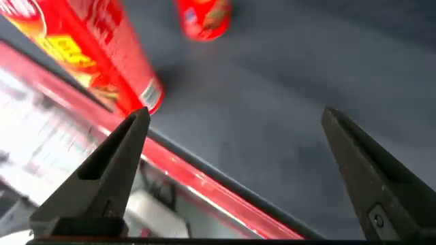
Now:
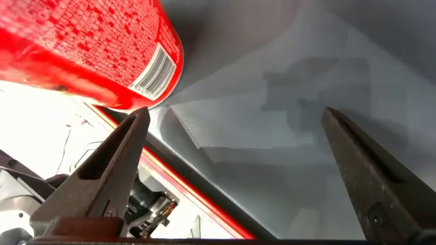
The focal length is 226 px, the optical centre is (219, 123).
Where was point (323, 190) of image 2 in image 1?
[236, 137]
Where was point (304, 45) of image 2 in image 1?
[220, 70]
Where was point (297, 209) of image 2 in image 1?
[222, 149]
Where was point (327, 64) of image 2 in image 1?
[232, 77]
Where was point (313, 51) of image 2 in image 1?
[224, 72]
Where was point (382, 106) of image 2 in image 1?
[262, 94]
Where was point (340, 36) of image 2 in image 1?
[237, 65]
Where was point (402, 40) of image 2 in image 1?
[268, 64]
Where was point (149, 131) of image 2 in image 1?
hidden
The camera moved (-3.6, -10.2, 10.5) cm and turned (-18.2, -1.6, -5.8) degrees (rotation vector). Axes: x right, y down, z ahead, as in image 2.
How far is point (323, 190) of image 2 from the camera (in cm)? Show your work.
Same point in image 1: (236, 137)
Lens distortion: small
Without the rotation = (236, 137) rotated by (18.2, 1.6, 5.8) degrees = (245, 66)
Disparity in y = 66 - 190 = -124 px
Pixels from centre = 66 - 123 = -57 px
Depth = (focal length · move down - pixels from centre · move ahead) / disparity = (226 · (-10.2) - (-57) · 10.5) / (-124) = (-2305.2 - (-598.5)) / (-124) = -1706.7 / (-124) = 13.8 cm
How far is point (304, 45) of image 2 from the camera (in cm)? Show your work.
Same point in image 1: (220, 70)
Lens distortion: small
Without the rotation = (220, 70) rotated by (18.2, 1.6, 5.8) degrees = (237, -14)
Disparity in x = 237 - 304 = -67 px
Pixels from centre = 237 - 219 = 18 px
Depth = (focal length · move right - pixels from centre · move ahead) / disparity = (226 · (-3.6) - 18 · 10.5) / (-67) = (-813.6 - 189) / (-67) = -1002.6 / (-67) = 15.0 cm
